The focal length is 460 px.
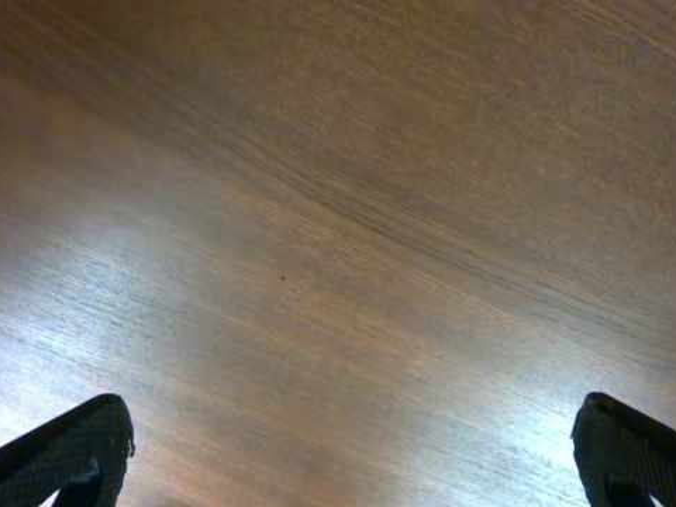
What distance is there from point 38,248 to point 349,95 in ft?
0.825

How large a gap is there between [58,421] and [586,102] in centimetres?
29.1

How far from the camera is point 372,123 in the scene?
0.924 feet

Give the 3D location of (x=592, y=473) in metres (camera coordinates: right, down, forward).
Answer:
(0.050, 0.043, 0.087)

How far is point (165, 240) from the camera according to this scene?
326mm

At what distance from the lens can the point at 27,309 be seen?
359mm

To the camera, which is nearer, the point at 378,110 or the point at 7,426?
the point at 378,110

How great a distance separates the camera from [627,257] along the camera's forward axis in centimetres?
28.7

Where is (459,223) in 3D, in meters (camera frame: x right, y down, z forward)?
(0.080, -0.020, 0.294)

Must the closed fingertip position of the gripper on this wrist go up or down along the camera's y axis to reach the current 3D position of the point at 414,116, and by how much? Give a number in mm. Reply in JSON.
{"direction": "up", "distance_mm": 118}

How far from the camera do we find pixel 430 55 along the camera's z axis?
0.265m

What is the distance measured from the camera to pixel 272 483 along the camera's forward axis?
0.387m

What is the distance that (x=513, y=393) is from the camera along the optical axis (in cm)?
33.0

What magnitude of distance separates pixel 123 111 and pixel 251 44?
9.6cm

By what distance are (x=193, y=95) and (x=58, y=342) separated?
8.89 inches

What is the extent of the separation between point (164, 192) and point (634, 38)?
0.993 ft

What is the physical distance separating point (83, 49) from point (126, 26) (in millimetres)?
33

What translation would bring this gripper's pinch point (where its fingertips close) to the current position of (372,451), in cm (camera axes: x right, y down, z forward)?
(2.4, 12.4, 26.8)

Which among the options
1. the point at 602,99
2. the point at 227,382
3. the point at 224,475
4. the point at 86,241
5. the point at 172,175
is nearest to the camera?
the point at 602,99

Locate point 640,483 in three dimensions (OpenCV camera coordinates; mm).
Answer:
(50, 38, 72)

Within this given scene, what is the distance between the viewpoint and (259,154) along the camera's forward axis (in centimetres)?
29.7

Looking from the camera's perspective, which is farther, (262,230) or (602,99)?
(262,230)

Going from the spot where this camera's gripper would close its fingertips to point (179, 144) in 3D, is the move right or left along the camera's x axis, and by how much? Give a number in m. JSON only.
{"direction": "left", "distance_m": 0.106}

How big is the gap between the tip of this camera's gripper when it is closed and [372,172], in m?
0.215

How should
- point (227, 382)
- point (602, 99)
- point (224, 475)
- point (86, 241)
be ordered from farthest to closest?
1. point (224, 475)
2. point (227, 382)
3. point (86, 241)
4. point (602, 99)

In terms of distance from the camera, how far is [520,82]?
0.863ft

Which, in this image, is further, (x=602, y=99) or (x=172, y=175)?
(x=172, y=175)
